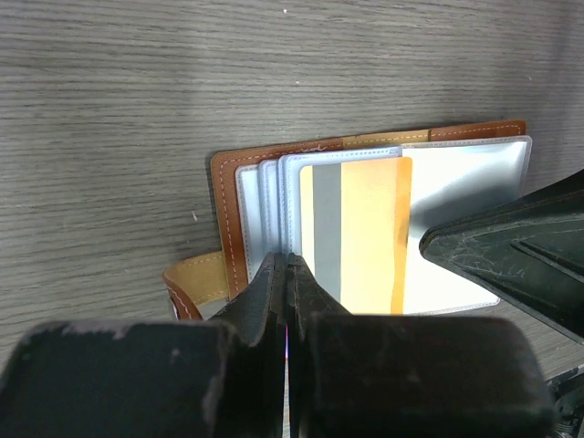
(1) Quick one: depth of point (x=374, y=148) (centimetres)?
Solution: 15.2
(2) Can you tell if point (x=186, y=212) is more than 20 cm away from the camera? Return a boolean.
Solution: false
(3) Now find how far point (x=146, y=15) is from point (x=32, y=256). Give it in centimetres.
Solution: 9.0
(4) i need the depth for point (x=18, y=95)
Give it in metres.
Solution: 0.109
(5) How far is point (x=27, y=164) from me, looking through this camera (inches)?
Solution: 4.5
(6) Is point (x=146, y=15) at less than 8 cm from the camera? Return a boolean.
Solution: false
